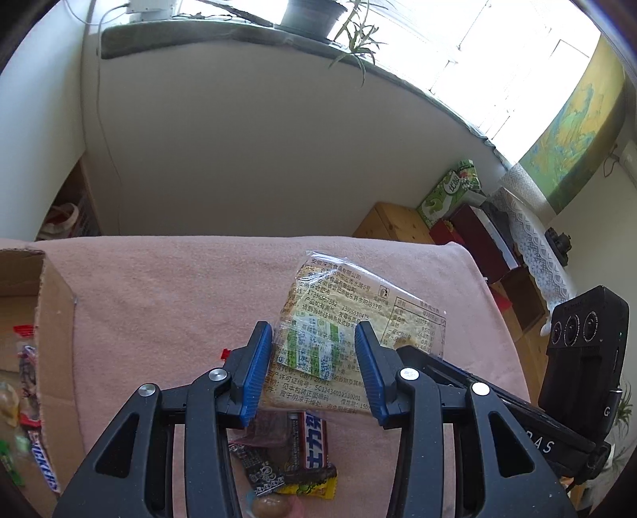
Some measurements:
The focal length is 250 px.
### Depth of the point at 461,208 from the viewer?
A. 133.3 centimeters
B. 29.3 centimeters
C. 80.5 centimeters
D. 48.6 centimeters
C. 80.5 centimeters

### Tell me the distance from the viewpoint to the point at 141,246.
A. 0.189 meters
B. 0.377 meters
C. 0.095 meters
A. 0.189 meters

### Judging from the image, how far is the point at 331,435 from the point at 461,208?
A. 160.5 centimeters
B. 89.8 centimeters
B. 89.8 centimeters

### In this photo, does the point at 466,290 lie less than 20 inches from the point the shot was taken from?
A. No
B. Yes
B. Yes

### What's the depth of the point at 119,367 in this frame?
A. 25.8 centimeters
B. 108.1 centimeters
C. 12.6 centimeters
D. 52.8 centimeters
C. 12.6 centimeters

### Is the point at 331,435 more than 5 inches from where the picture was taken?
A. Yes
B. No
A. Yes

